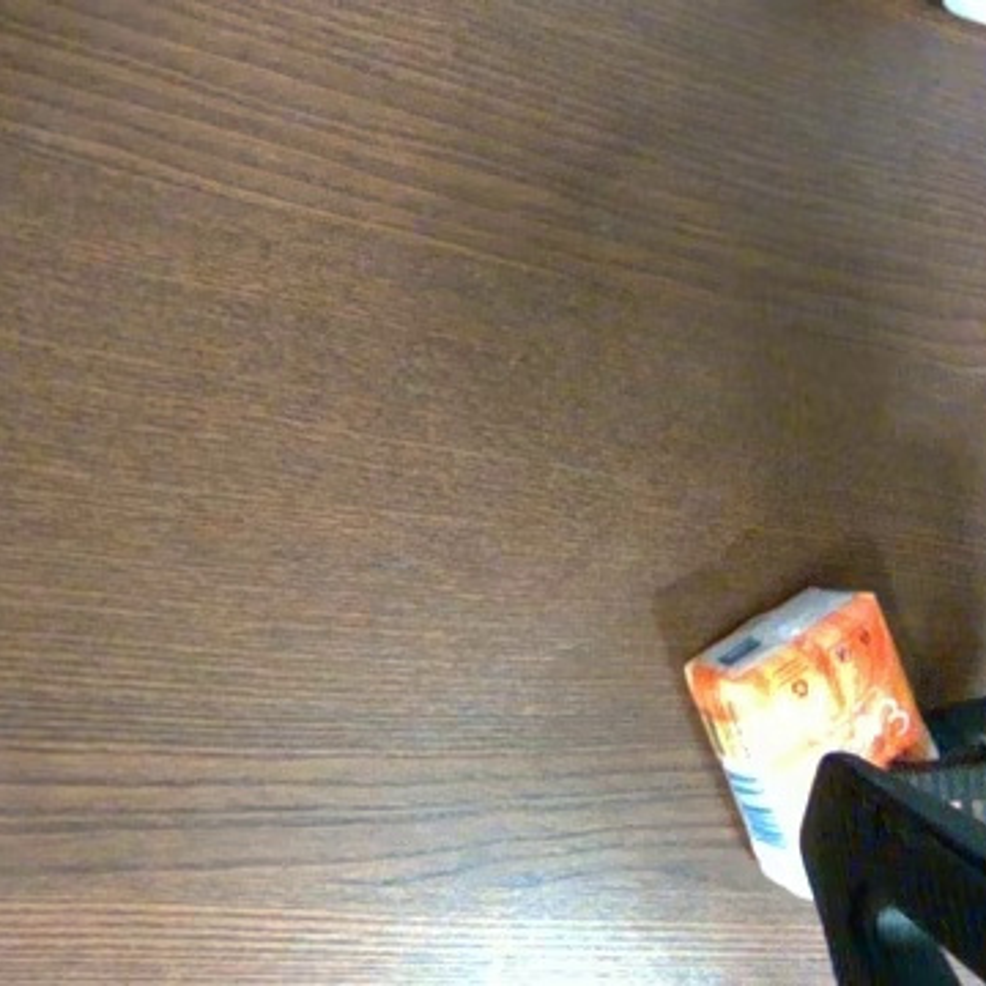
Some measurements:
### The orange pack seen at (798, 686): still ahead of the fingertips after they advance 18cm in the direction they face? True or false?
False

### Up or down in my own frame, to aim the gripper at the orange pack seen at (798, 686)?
Down

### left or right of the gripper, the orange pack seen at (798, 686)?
Right

